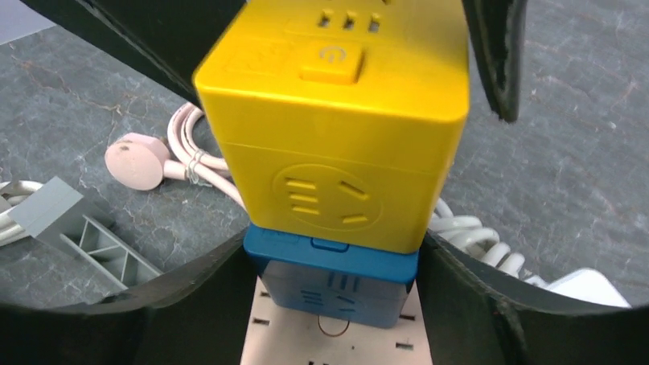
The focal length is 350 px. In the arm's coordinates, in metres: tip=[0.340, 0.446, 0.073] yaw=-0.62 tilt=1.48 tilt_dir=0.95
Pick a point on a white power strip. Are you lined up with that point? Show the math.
White power strip: at (292, 356)
Spot straight below the gripper: (335, 232)
Error right in the image ≈ -0.019 m
Error up in the image ≈ -0.043 m
Image right, in the arm's axes = (cos(yaw), sin(yaw)) = (cos(-0.62), sin(-0.62)) = (0.814, -0.581)
Image up, in the arm's axes = (-sin(yaw), cos(yaw)) = (0.581, 0.814)
Move = error right × image right + error up × image up = -0.019 × (0.814, -0.581) + (-0.043) × (0.581, 0.814) = (-0.040, -0.024) m
Target = tip + move = (0.340, 0.446) + (-0.040, -0.024) = (0.300, 0.422) m
Distance to move = √((-0.040)² + (-0.024)²) = 0.047 m
Lined up (within 0.02 m)? 0.047 ≥ 0.02, so no
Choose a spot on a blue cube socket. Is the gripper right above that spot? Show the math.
Blue cube socket: at (327, 278)
Spot straight below the gripper: (335, 232)
Error right in the image ≈ -0.002 m
Error up in the image ≈ -0.028 m
Image right, in the arm's axes = (cos(yaw), sin(yaw)) = (cos(-0.62), sin(-0.62)) = (0.814, -0.581)
Image up, in the arm's axes = (-sin(yaw), cos(yaw)) = (0.581, 0.814)
Move = error right × image right + error up × image up = -0.002 × (0.814, -0.581) + (-0.028) × (0.581, 0.814) = (-0.018, -0.022) m
Target = tip + move = (0.340, 0.446) + (-0.018, -0.022) = (0.322, 0.424) m
Distance to move = √((-0.018)² + (-0.022)²) = 0.028 m
Lined up (within 0.02 m)? 0.028 ≥ 0.02, so no
